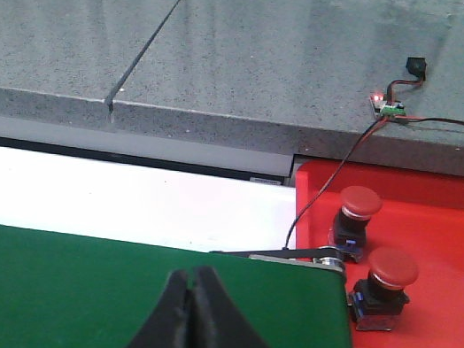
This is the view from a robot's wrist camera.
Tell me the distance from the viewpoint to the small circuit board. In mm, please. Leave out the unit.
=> 483
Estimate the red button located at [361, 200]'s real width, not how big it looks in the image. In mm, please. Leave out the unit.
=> 35
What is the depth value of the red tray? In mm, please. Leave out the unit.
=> 502
